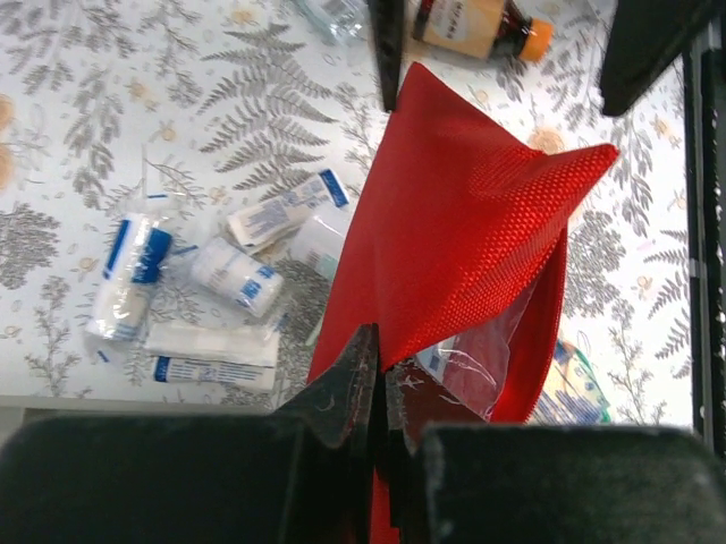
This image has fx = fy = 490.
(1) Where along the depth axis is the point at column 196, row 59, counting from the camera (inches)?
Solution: It's roughly 14.6in from the lens.
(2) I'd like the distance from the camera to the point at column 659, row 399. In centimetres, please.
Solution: Estimated at 34.4cm.
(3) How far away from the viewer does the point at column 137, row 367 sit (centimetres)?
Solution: I'd estimate 33.5cm.
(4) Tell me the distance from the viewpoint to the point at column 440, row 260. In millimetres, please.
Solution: Estimated at 115mm.
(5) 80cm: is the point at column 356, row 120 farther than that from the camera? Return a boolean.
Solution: False
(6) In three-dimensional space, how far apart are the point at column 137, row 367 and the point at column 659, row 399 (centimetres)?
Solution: ~37.1cm
